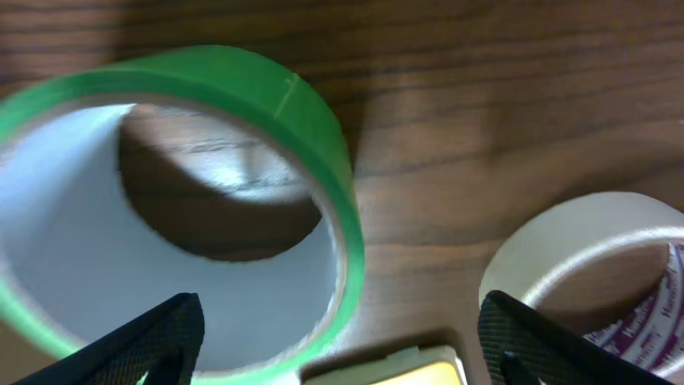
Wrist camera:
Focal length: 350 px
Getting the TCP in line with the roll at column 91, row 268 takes 7.4 cm left and 0.7 cm up.
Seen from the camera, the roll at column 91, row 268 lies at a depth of 10.2 cm.
